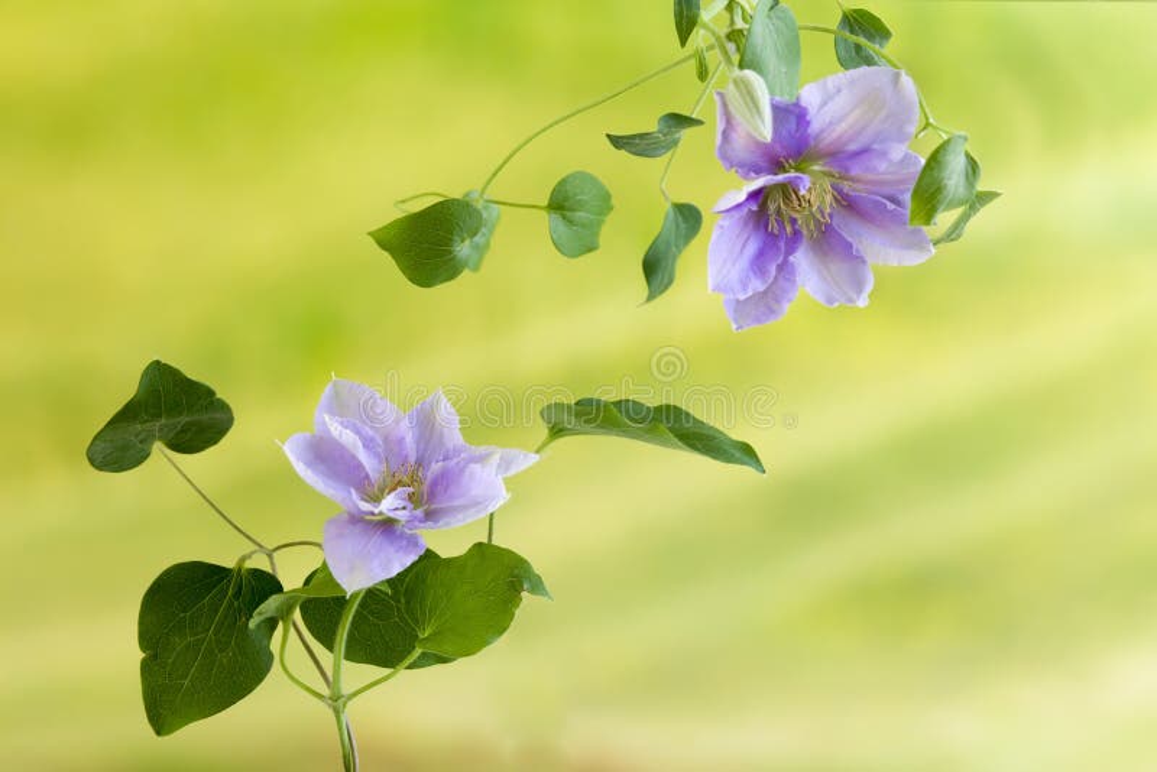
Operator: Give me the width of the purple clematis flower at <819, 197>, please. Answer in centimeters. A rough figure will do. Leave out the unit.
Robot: 11
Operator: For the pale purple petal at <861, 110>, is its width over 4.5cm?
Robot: no
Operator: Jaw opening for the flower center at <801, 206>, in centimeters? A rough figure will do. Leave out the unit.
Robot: 3
